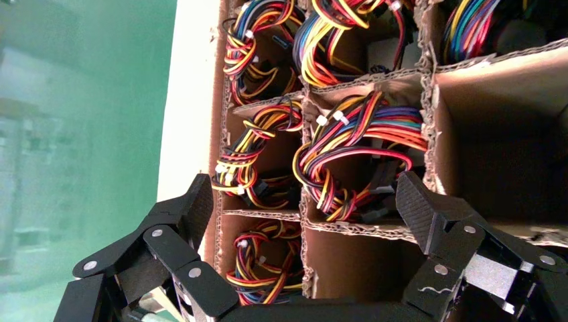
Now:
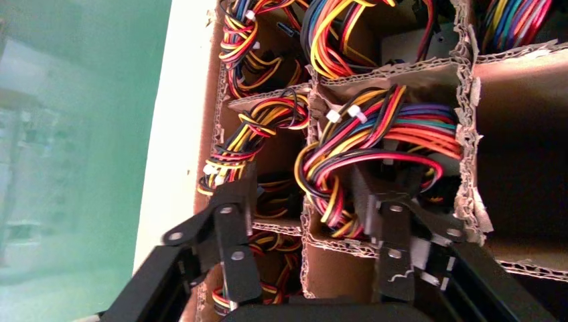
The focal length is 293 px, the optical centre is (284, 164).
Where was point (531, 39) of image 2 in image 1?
[478, 53]
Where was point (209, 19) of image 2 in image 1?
[213, 35]
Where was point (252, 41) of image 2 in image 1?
[252, 56]
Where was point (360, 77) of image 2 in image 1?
[344, 85]
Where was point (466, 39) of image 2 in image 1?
[427, 53]
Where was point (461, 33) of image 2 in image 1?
[423, 48]
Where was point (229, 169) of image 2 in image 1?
[237, 167]
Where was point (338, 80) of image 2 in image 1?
[326, 88]
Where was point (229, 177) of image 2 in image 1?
[237, 174]
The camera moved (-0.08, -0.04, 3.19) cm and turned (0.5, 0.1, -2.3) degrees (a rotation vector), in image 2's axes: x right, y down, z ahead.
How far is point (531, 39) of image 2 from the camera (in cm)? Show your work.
Same point in image 1: (478, 53)
Lens distortion: small
Corrected for the turn = (478, 53) rotated by (-0.5, -0.1, 2.3) degrees = (481, 64)
Parallax in x = 481 − 531 = -50 px
Pixels from centre = 481 − 284 = 197 px
Depth = (focal length × move right − pixels from centre × move ahead) / parallax = (293 × (-0.08) − 197 × 3.19) / (-50) = (-23.44 − 628.43) / (-50) = -651.87 / (-50) = 13.0 cm
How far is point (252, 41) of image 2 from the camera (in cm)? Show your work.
Same point in image 1: (252, 56)
Lens distortion: small
Corrected for the turn = (252, 56) rotated by (-0.5, -0.1, 2.3) degrees = (256, 58)
Parallax in y = 58 − 41 = 17 px
Pixels from centre = 58 − 164 = -106 px
Depth = (focal length × move down − pixels from centre × move ahead) / parallax = (293 × (-0.04) − (-106) × 3.19) / 17 = (-11.72 − (-338.14)) / 17 = 326.42 / 17 = 19.2 cm
